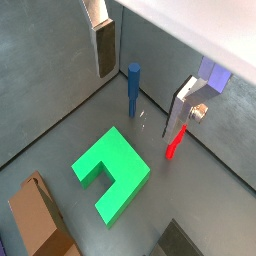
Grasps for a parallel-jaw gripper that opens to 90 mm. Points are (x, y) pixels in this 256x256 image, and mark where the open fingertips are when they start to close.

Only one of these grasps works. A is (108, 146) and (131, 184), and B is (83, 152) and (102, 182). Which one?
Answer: B

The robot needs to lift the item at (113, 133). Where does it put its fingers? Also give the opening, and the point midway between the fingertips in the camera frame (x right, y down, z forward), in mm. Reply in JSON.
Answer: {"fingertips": [[104, 184], [130, 143]], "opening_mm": 83, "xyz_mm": [-14, 49, 305]}

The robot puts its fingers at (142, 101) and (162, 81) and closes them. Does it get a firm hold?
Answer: No

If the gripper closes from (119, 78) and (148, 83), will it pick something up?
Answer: Yes

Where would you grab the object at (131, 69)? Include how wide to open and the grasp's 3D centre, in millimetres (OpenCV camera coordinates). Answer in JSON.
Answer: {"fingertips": [[122, 83], [144, 85]], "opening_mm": 44, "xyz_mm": [17, -68, 316]}

